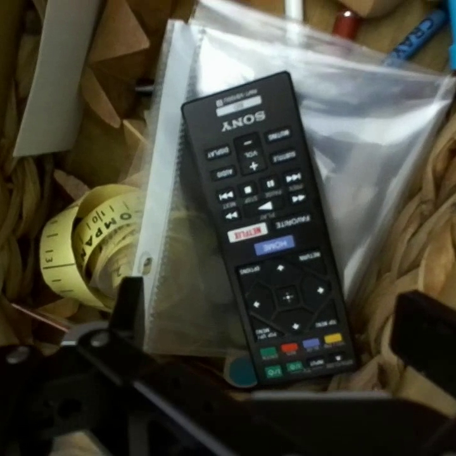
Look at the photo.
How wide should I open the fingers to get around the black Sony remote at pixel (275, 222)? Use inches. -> 1.7 inches
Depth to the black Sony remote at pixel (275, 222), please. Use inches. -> 7.3 inches
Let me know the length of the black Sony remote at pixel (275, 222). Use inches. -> 4.9 inches
